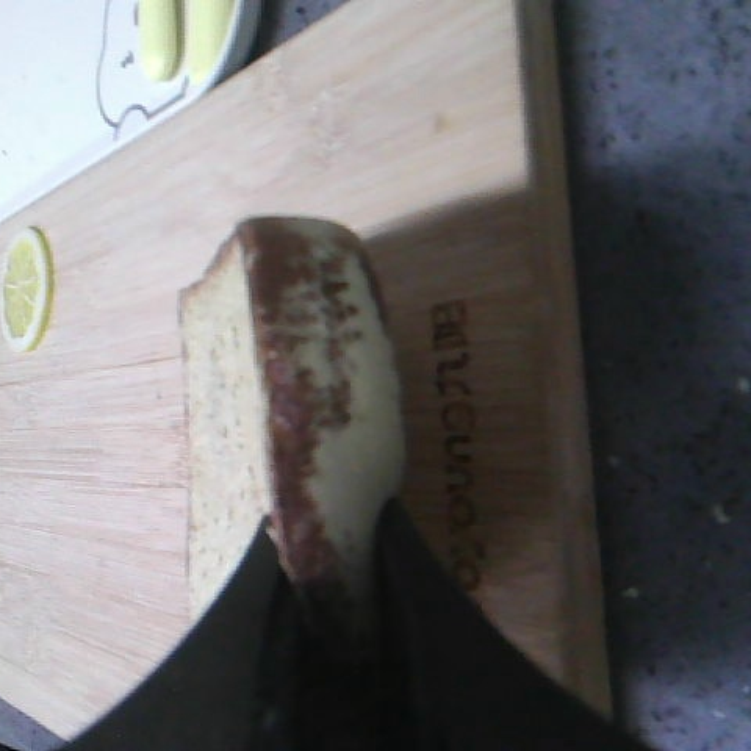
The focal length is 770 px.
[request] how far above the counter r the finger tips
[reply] About 7.6 centimetres
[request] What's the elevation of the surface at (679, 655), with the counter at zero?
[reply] About 0.0 centimetres
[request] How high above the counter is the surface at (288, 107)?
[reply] About 1.5 centimetres
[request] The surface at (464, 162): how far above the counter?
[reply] About 1.7 centimetres
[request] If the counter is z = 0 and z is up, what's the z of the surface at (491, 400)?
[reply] About 1.7 centimetres
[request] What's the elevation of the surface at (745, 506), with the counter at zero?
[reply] About 0.0 centimetres
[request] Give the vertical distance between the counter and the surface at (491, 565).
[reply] About 1.6 centimetres
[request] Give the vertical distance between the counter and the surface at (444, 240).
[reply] About 1.7 centimetres
